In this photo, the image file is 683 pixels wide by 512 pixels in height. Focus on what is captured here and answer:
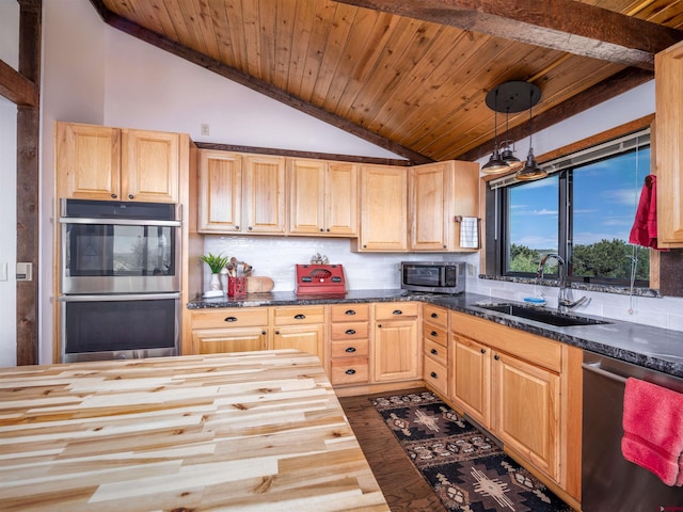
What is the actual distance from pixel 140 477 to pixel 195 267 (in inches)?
93.8

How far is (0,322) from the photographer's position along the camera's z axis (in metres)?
1.91

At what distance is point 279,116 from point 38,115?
183 centimetres

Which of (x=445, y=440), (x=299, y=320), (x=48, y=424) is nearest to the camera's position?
(x=48, y=424)

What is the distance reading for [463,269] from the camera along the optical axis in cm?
316

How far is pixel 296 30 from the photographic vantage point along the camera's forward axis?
226cm

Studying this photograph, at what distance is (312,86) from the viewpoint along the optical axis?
2945mm

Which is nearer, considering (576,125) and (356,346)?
(576,125)

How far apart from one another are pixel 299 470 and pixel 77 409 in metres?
0.63

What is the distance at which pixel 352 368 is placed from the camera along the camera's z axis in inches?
110

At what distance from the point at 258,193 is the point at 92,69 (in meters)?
1.69

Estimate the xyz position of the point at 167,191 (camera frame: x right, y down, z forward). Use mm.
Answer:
(-1316, -487, 2422)

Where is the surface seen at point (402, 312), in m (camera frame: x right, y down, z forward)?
(0.56, 0.51, 2.91)

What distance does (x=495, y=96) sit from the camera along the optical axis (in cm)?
227

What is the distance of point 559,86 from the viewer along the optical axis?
2121mm

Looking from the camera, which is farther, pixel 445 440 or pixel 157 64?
pixel 157 64

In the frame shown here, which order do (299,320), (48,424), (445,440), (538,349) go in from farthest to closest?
(299,320)
(445,440)
(538,349)
(48,424)

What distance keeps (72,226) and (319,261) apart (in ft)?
6.40

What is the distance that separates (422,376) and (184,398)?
249cm

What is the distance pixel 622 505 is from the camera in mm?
1324

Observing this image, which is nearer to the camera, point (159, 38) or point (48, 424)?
point (48, 424)

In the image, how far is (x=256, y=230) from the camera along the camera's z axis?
287 cm

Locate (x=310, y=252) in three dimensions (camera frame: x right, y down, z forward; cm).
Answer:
(-32, -4, 329)
